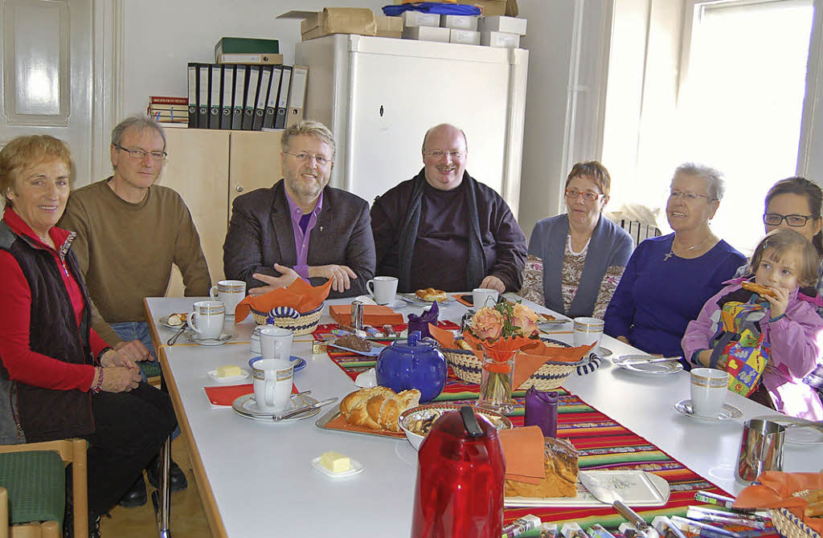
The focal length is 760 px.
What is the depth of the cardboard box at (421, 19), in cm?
389.1
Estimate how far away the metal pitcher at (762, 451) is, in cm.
121.6
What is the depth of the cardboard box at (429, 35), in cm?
389.5
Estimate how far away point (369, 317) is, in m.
2.209
